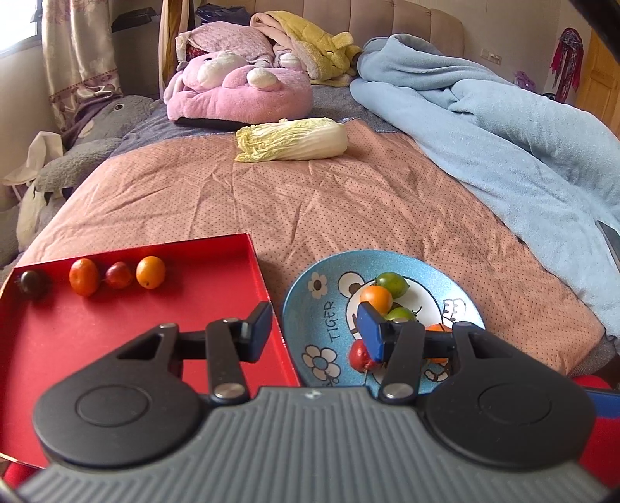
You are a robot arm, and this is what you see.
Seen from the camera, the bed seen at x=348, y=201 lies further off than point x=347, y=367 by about 19.0 cm.
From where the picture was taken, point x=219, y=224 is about 37.1 cm away.
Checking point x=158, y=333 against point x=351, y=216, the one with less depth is point x=158, y=333.
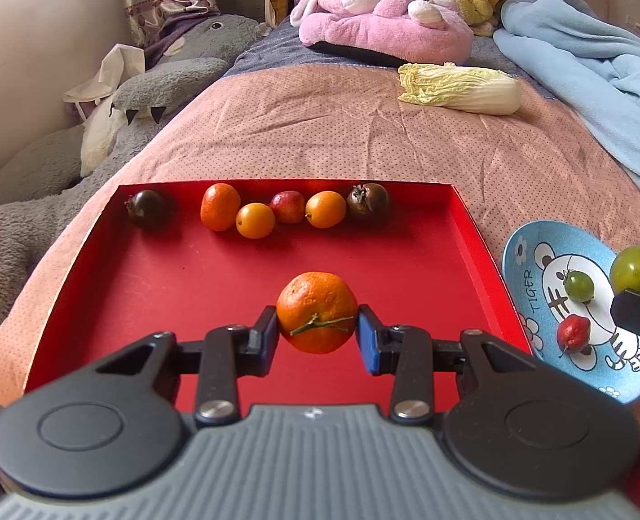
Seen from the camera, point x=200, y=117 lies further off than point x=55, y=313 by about 23.5 cm.
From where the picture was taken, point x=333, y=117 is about 42.8 cm away.
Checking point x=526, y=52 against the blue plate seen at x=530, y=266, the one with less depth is the blue plate seen at x=530, y=266.
